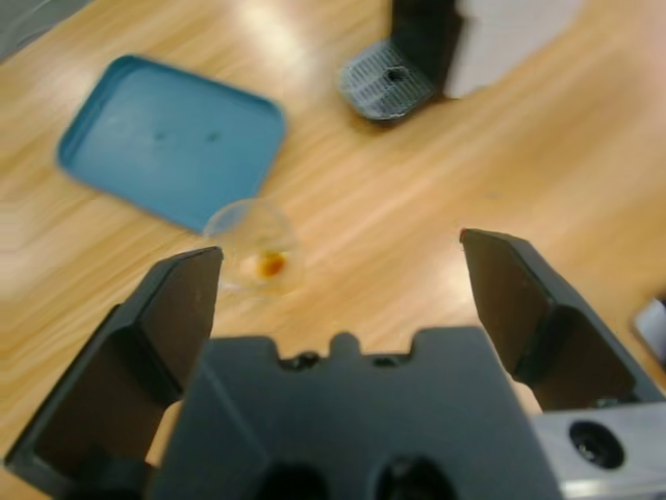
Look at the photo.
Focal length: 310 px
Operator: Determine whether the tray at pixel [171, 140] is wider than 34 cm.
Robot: No
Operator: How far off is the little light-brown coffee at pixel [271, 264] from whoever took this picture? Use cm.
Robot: 31.6 cm, roughly.
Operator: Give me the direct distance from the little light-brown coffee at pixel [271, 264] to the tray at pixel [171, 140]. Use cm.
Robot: approx 18.7 cm
